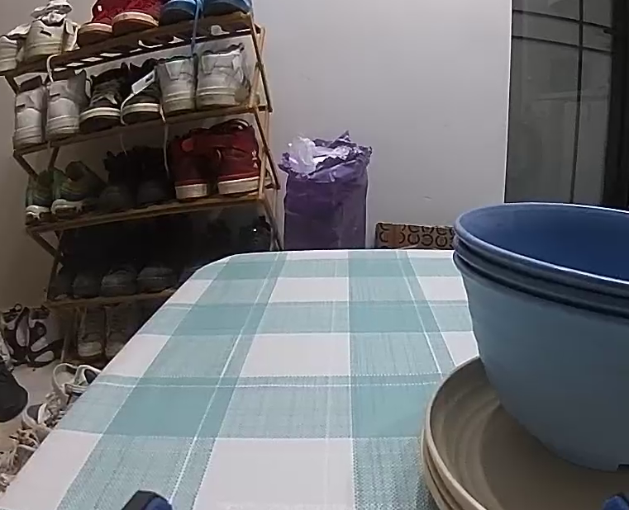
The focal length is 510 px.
Question: How far from the camera would you say the spot at <92, 332> is? Give it in inches. Write numbers in words.
Answer: fifty-three inches

Question: How far from the camera would you say the spot at <159, 93> is? Give it in inches. Write numbers in words.
Answer: forty-three inches

Question: How far from the camera would you say the spot at <141, 431> is? Give it in inches. Write numbers in words.
Answer: eleven inches

Question: How far from the camera would you say the spot at <385, 381> is? Give it in inches. Write numbers in words.
Answer: thirteen inches

Question: How far from the camera would you say the spot at <180, 352> is? Give it in inches. Write numbers in words.
Answer: fifteen inches

Question: How far from the camera would you say the spot at <566, 484> is? Give it in inches. Write numbers in words.
Answer: seven inches

Question: I'd like the distance from the camera to the spot at <493, 140>. Give it in inches. Write numbers in words.
Answer: fifty-two inches

